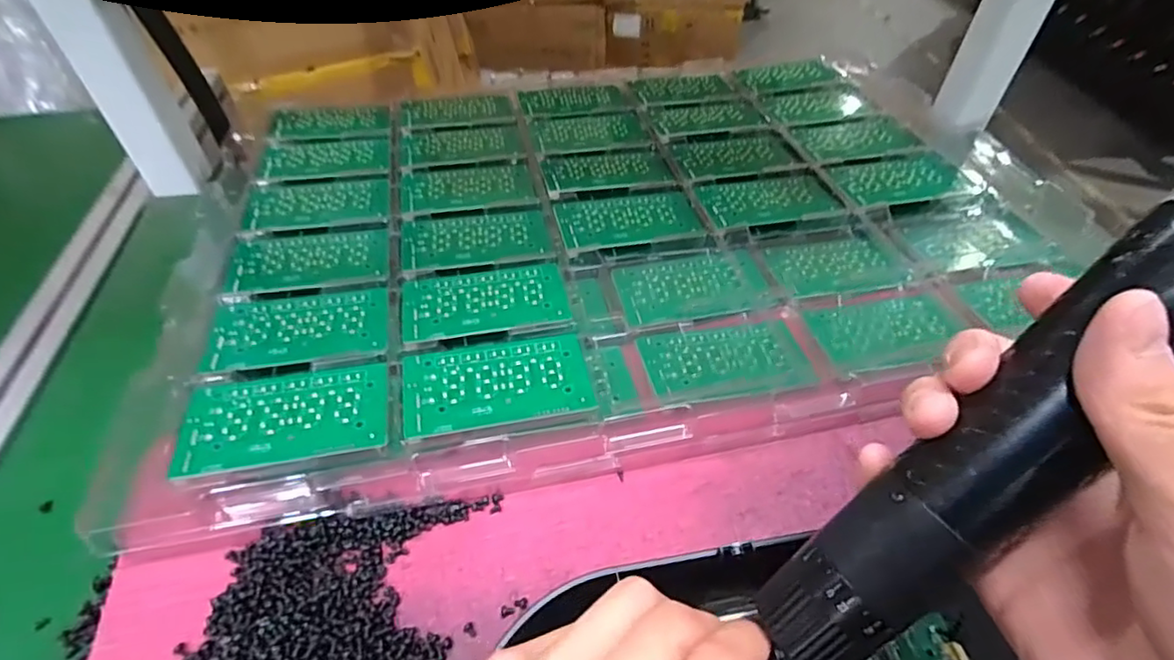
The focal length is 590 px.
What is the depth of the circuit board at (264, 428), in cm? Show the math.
Endpoints: (177, 435), (388, 404)
Physical size ≈ 11.8 cm
Size in pixels = √((388 − 177)² + (435 − 404)²) = 213 px
Depth = focal length × physical size ÷ size in pixels = 590 × 11.8 ÷ 213 = 32.7 cm
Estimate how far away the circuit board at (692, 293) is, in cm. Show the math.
Endpoints: (619, 299), (763, 277)
Physical size ≈ 10.6 cm
Size in pixels = √((763 − 619)² + (299 − 277)²) = 146 px
Depth = focal length × physical size ÷ size in pixels = 590 × 10.6 ÷ 146 = 42.8 cm
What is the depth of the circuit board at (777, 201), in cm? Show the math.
Endpoints: (704, 209), (832, 195)
Physical size ≈ 10.5 cm
Size in pixels = √((832 − 704)² + (209 − 195)²) = 129 px
Depth = focal length × physical size ÷ size in pixels = 590 × 10.5 ÷ 129 = 48.0 cm
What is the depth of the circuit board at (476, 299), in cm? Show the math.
Endpoints: (401, 314), (567, 293)
Physical size ≈ 11.1 cm
Size in pixels = √((567 − 401)² + (314 − 293)²) = 167 px
Depth = focal length × physical size ÷ size in pixels = 590 × 11.1 ÷ 167 = 39.2 cm
